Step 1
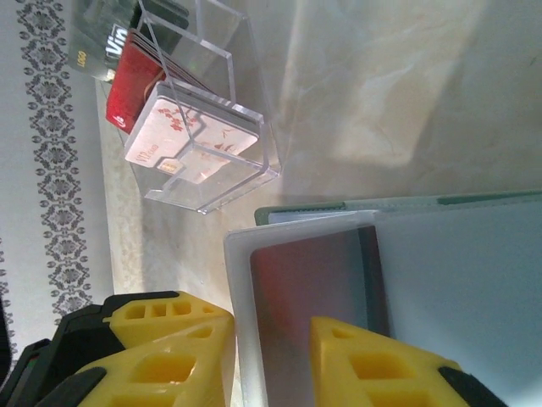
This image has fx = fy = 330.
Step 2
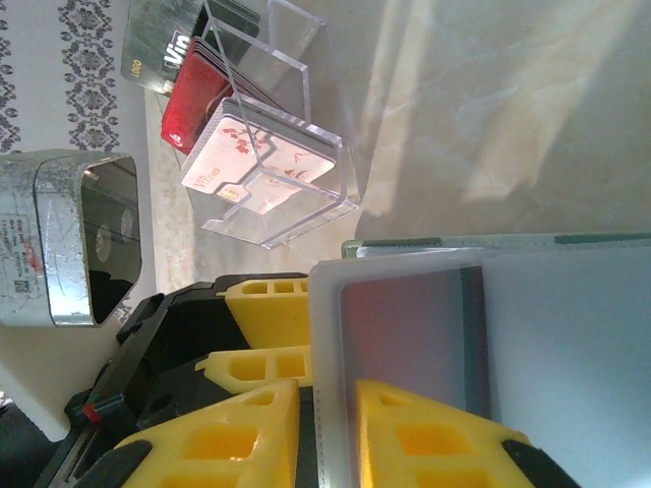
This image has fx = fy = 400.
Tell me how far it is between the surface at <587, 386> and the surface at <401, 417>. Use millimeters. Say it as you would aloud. fifty-nine millimetres
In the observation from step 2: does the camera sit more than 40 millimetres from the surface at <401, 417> yes
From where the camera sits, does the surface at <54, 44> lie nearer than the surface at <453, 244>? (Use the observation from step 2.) no
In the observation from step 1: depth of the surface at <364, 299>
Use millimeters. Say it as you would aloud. one hundred sixteen millimetres
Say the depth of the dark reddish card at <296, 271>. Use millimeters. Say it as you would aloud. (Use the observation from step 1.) ninety-eight millimetres
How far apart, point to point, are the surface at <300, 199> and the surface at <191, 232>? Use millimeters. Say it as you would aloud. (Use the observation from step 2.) two hundred sixty-six millimetres
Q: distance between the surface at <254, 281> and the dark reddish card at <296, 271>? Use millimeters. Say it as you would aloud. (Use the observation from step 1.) fourteen millimetres
